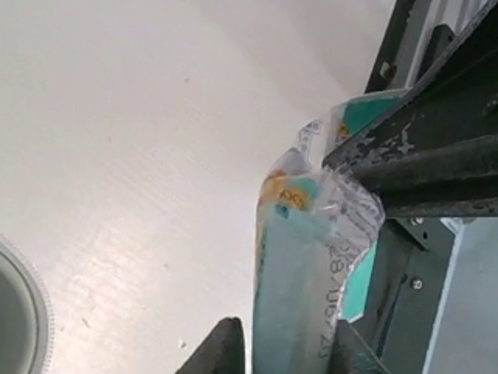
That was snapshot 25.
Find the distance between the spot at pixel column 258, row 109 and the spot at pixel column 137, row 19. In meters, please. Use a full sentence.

The distance from the spot at pixel column 258, row 109 to the spot at pixel column 137, row 19 is 0.098 meters.

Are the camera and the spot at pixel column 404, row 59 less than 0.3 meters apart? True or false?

False

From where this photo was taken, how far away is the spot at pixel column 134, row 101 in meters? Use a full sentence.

From the viewpoint of this photo, the spot at pixel column 134, row 101 is 0.378 meters away.

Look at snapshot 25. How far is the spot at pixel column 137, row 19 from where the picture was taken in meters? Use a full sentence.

The spot at pixel column 137, row 19 appears at a camera distance of 0.385 meters.

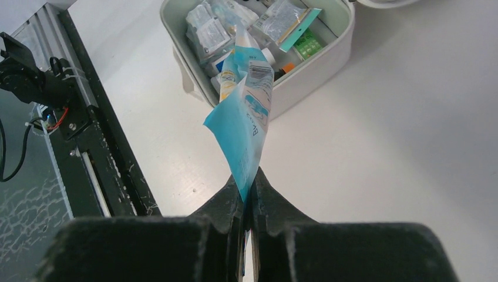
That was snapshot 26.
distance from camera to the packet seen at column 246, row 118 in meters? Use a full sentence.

The camera sees the packet seen at column 246, row 118 at a depth of 0.108 meters.

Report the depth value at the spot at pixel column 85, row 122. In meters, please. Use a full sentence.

The spot at pixel column 85, row 122 is at a depth of 0.498 meters.

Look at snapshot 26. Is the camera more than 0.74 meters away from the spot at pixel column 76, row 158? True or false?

False

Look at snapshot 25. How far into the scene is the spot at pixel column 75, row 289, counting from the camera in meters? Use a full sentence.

The spot at pixel column 75, row 289 is at a depth of 0.340 meters.

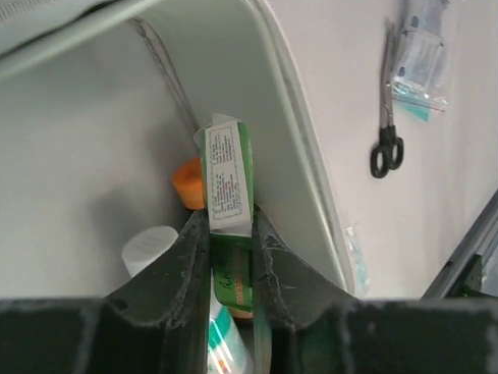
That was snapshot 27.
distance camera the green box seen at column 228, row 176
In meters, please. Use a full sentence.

The distance from the camera to the green box seen at column 228, row 176 is 0.146 meters.

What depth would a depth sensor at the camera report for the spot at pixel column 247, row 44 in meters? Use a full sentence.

Seen from the camera, the spot at pixel column 247, row 44 lies at a depth of 0.187 meters.

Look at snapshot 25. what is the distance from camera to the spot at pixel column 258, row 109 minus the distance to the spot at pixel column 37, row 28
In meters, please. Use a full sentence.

The additional distance from the camera to the spot at pixel column 258, row 109, beyond the spot at pixel column 37, row 28, is 0.098 meters.

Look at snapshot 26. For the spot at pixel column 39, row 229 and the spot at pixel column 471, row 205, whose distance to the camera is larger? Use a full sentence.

Between the spot at pixel column 39, row 229 and the spot at pixel column 471, row 205, the object deeper in the scene is the spot at pixel column 39, row 229.

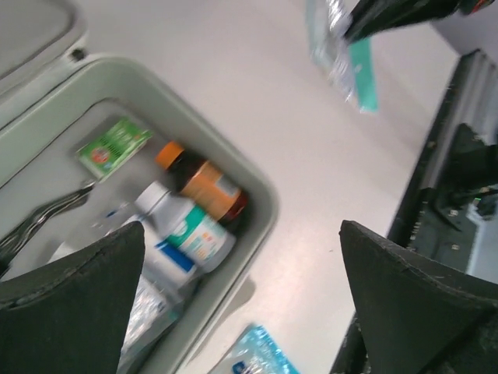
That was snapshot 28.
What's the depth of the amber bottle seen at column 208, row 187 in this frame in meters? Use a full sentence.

As far as I can tell, the amber bottle seen at column 208, row 187 is 0.332 meters from the camera.

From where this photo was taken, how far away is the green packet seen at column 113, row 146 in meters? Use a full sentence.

From the viewpoint of this photo, the green packet seen at column 113, row 146 is 0.326 meters away.

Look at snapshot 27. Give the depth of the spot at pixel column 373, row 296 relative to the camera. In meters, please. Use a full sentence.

The spot at pixel column 373, row 296 appears at a camera distance of 0.466 meters.

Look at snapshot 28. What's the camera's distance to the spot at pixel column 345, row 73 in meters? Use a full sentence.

The spot at pixel column 345, row 73 sits 0.249 meters from the camera.

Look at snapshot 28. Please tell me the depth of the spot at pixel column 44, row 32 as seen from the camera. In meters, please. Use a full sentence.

Along the camera's viewing axis, the spot at pixel column 44, row 32 is 0.267 meters out.

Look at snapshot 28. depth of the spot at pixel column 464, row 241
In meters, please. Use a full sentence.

Along the camera's viewing axis, the spot at pixel column 464, row 241 is 0.533 meters out.

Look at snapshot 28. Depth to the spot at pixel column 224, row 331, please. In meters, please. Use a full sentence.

The spot at pixel column 224, row 331 has a depth from the camera of 0.355 meters.

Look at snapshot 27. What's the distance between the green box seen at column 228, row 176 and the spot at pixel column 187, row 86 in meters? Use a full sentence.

The actual distance between the green box seen at column 228, row 176 and the spot at pixel column 187, row 86 is close to 0.100 meters.

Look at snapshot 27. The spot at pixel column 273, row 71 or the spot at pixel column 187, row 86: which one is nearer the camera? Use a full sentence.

When the spot at pixel column 273, row 71 and the spot at pixel column 187, row 86 are compared by distance to the camera, the closer is the spot at pixel column 273, row 71.

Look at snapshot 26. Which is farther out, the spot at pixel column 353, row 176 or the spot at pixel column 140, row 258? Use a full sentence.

In terms of distance to the camera, between the spot at pixel column 353, row 176 and the spot at pixel column 140, row 258 the larger belongs to the spot at pixel column 353, row 176.

